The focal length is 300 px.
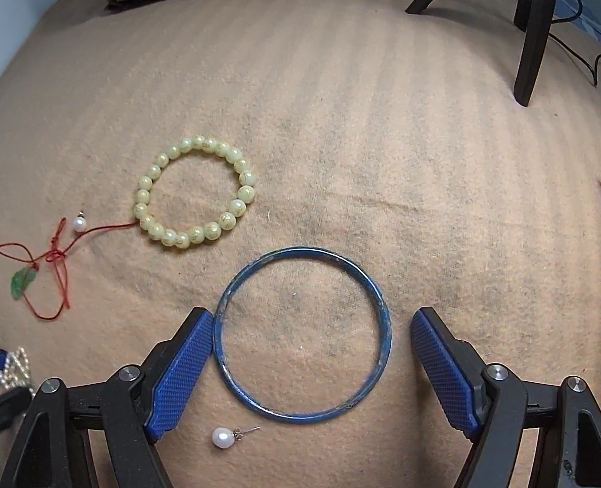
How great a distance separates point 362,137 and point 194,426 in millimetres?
151

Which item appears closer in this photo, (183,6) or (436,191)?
(436,191)

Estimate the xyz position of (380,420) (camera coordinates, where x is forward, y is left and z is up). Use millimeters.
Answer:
(99, -30, -68)

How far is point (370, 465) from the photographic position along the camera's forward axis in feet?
0.306

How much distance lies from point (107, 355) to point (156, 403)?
2.76 inches

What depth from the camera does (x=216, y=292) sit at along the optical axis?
120mm

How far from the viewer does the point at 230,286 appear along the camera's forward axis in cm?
11.8

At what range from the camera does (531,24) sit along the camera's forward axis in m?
0.113

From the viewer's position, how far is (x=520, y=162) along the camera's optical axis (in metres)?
0.131

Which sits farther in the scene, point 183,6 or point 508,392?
point 183,6

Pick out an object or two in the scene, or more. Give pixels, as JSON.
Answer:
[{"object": "black tripod", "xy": [531, 1]}, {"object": "blue bangle", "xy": [302, 334]}, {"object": "yellow bead bracelet", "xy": [194, 198]}]

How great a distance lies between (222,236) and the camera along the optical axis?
12.8 centimetres

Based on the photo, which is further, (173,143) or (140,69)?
(140,69)

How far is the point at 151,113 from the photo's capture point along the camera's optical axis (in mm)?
157

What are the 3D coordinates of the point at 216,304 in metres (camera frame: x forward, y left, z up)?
(0.119, 0.034, -0.025)

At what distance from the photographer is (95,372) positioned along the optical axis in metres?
0.111

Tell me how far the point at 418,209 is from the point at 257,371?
0.313 feet

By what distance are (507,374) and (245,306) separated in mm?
97
